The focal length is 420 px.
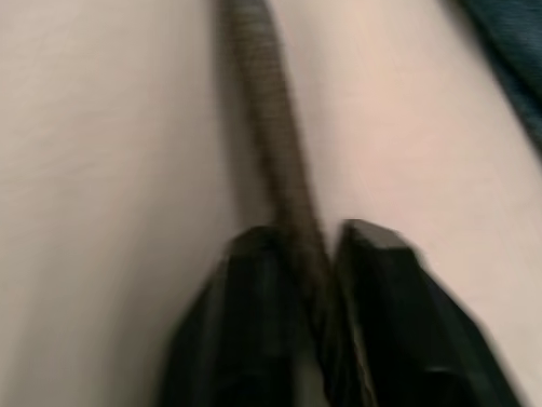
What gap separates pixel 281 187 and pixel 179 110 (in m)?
0.032

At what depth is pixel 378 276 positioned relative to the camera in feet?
0.230

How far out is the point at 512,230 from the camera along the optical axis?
9.7 cm

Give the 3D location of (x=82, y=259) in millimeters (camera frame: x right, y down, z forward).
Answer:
(-41, 12, 92)

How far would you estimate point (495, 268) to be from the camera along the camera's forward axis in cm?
9.3

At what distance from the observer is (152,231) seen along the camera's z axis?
9.4 centimetres

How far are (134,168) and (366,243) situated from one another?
56mm

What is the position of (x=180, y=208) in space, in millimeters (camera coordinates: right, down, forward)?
(-20, 1, 95)

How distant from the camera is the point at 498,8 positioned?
0.112 m

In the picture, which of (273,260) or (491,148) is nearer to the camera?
(273,260)

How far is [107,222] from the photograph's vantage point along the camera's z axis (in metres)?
0.095

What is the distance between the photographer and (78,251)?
0.093 m

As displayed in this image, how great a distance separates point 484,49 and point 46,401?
135mm

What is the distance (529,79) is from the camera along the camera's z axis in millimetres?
107

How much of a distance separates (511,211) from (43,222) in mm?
109

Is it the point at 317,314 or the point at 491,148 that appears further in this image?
the point at 491,148
